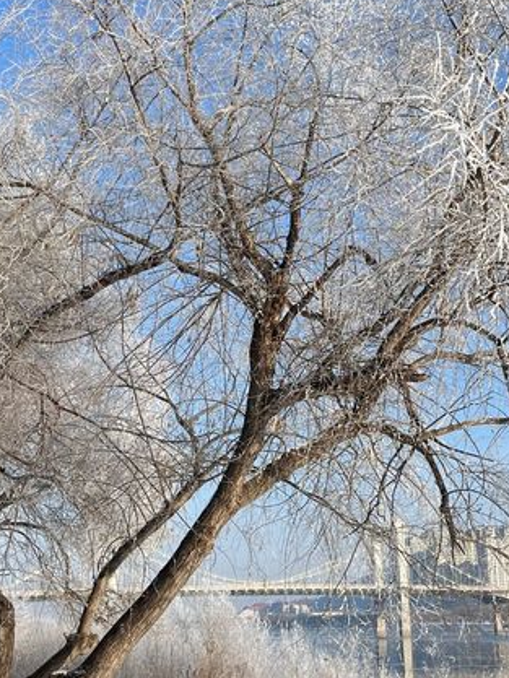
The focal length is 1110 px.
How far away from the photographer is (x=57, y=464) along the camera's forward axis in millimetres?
9146

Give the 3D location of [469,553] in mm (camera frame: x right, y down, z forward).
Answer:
(1589, 1589, 8124)

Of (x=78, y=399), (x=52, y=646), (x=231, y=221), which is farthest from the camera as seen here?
(x=52, y=646)

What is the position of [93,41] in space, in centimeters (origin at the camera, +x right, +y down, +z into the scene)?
(-99, -184, 691)

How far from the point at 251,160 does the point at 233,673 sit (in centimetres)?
2043

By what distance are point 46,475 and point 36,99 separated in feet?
11.5

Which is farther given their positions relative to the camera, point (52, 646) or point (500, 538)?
point (52, 646)

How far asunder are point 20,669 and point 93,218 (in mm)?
21856

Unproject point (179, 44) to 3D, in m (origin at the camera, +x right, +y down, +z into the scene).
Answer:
(-0.45, -1.79, 6.78)

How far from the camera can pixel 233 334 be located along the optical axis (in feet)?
25.5

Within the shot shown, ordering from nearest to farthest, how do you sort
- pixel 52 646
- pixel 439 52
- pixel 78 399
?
pixel 439 52 → pixel 78 399 → pixel 52 646

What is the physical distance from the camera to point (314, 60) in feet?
22.7

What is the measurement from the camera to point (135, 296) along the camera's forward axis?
7.66 meters

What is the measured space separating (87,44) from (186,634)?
21621mm

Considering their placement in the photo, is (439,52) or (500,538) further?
(500,538)

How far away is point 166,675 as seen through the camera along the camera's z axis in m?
25.8

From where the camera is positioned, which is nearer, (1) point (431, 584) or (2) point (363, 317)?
(2) point (363, 317)

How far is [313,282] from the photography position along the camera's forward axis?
7.09 meters

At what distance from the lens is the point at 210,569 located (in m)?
8.87

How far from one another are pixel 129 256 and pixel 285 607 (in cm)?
401

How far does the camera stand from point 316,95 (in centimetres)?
657

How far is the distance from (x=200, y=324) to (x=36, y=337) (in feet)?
3.78

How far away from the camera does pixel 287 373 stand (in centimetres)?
705
